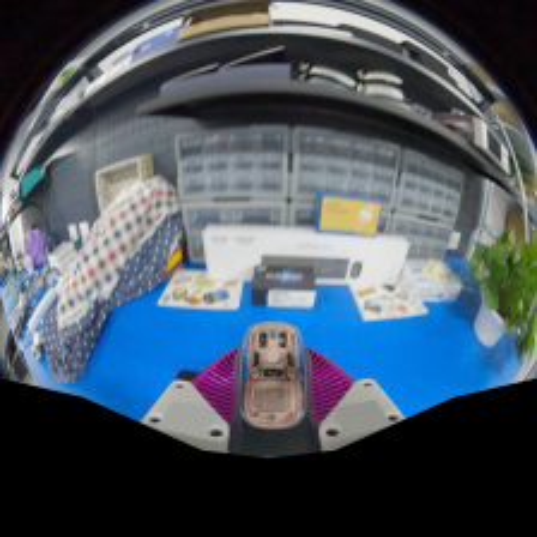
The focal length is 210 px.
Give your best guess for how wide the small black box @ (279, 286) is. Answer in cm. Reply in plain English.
Roughly 9.1 cm.
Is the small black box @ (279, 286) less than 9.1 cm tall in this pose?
yep
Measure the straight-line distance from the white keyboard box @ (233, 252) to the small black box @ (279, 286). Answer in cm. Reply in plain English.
Approximately 14.6 cm.
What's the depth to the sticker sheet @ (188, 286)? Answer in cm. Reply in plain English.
Looks like 53.4 cm.
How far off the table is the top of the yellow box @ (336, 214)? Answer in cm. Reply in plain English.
Its top is 22.5 cm up.
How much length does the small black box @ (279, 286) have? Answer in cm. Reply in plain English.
It's 13.2 cm long.
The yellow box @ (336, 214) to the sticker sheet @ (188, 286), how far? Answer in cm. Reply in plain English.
They're about 41.6 cm apart.
